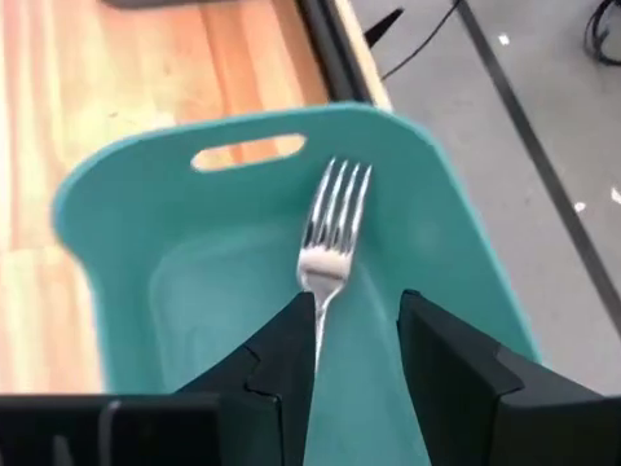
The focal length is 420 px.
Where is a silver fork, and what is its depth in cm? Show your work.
Pixel: (329, 238)
Opposite edges: (299, 256), (349, 268)
Span in pixels = sqrt((349 - 299)^2 + (268 - 256)^2) = 51 px
True span: about 2.5 cm
Depth = focal length * true span / span in pixels = 420 * 2.5 / 51 = 20.6 cm
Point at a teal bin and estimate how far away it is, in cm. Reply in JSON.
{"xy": [179, 233], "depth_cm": 20.3}
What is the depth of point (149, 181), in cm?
16.4
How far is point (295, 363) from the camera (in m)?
0.069
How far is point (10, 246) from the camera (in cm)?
19.9
